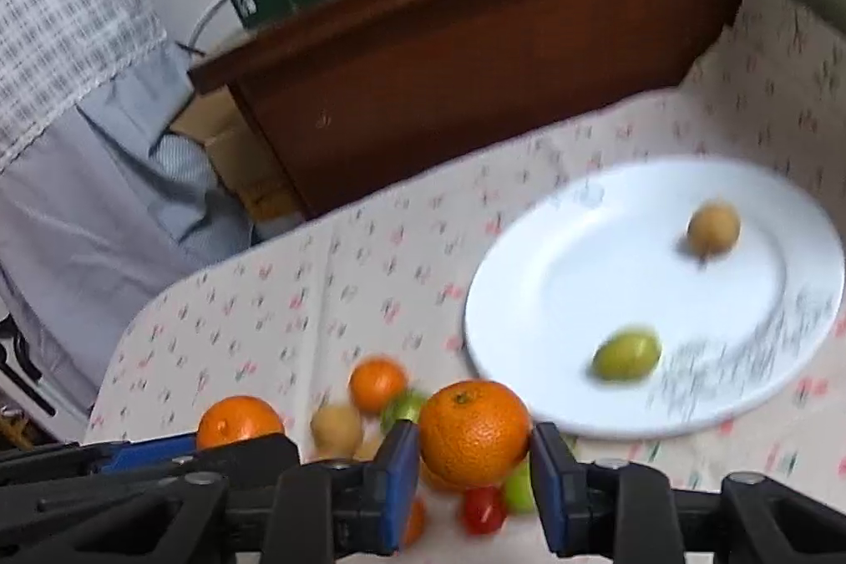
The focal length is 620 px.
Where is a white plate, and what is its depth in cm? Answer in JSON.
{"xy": [597, 261], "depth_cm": 35.4}
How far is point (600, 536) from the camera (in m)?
0.10
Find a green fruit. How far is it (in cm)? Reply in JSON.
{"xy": [625, 359], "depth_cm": 27.2}
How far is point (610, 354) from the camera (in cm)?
27.7
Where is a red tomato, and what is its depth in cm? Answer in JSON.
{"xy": [481, 510], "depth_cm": 24.9}
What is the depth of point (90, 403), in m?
0.83
